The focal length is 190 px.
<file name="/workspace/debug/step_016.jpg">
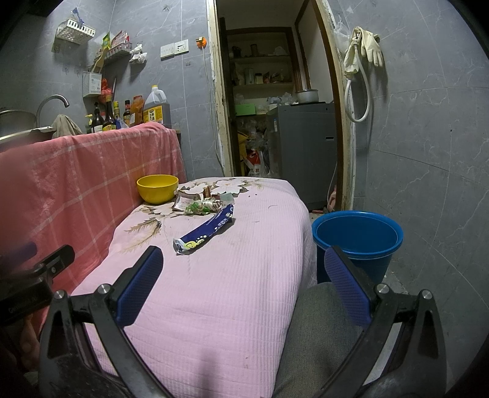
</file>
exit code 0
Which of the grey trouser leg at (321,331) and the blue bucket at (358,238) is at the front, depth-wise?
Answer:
grey trouser leg
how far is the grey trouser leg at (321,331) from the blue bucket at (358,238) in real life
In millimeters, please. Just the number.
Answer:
479
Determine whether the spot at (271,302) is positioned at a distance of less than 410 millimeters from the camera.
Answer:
Yes.
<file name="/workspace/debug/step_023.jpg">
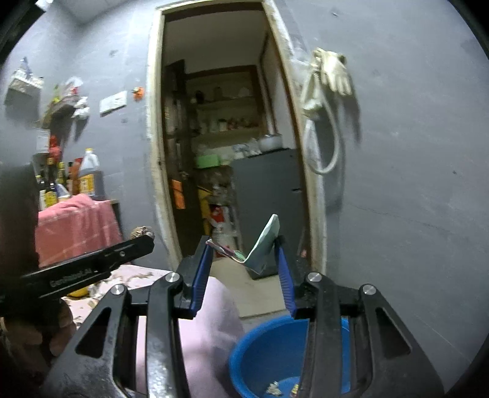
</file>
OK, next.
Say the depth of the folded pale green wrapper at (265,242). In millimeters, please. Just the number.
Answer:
111
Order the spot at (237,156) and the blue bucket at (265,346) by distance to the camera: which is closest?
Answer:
blue bucket at (265,346)
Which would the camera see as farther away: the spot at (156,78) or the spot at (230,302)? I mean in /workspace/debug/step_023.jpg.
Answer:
spot at (156,78)
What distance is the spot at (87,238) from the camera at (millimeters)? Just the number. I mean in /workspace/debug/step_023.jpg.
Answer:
497
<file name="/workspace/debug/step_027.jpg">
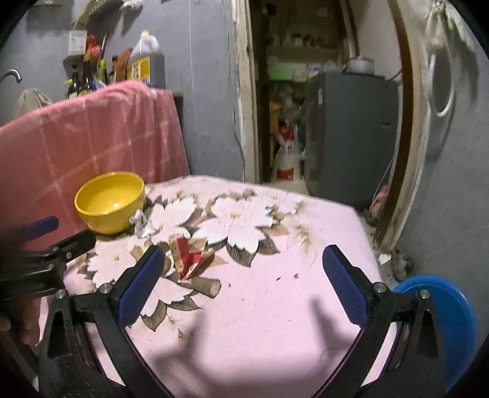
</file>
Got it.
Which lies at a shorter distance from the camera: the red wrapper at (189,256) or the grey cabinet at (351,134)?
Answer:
red wrapper
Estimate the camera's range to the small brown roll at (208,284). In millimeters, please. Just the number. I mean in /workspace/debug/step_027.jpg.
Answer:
175
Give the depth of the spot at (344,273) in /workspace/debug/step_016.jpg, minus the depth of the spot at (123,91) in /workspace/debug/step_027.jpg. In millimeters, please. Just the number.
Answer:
-244
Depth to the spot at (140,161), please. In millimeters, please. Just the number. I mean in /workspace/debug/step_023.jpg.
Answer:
772
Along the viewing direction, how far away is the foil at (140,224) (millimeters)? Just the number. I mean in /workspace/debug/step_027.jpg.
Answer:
264
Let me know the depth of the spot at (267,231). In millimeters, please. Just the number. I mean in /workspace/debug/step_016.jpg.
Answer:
335
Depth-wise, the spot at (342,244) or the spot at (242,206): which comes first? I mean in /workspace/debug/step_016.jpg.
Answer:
spot at (242,206)
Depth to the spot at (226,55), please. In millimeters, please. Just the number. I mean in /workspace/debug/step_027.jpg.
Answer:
507
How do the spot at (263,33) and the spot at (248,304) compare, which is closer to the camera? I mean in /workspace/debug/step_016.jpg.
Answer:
spot at (248,304)
